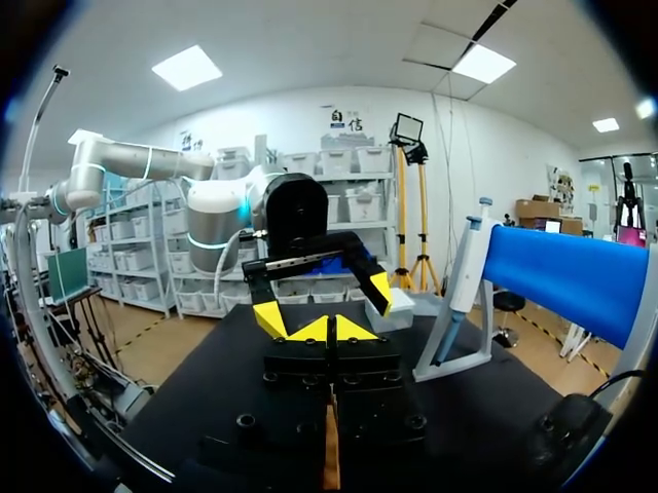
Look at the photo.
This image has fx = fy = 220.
Query: closer to camera: the spot at pixel (249, 154) or the spot at pixel (467, 213)?
A: the spot at pixel (249, 154)
B: the spot at pixel (467, 213)
Result: A
Query: What depth does the camera see the spot at pixel (205, 119) at?
A: 25 centimetres
B: 51 centimetres
C: 216 centimetres
D: 105 centimetres
Result: C
Query: Which of the spot at pixel (195, 140) or the spot at pixel (394, 317) is the shorter distance from the camera?
A: the spot at pixel (394, 317)
B: the spot at pixel (195, 140)
Result: A
Query: Need the farther of the spot at pixel (183, 137) and the spot at pixel (409, 117) from the camera.
A: the spot at pixel (409, 117)
B: the spot at pixel (183, 137)
Result: B
Query: need distance the spot at pixel (183, 137) to the spot at pixel (205, 119)
A: 73 centimetres
B: 40 centimetres
C: 133 centimetres
D: 22 centimetres
Result: B
Query: what's the real distance the spot at pixel (249, 154) to the spot at pixel (394, 317)
A: 78 centimetres
B: 129 centimetres
C: 213 centimetres
Result: C
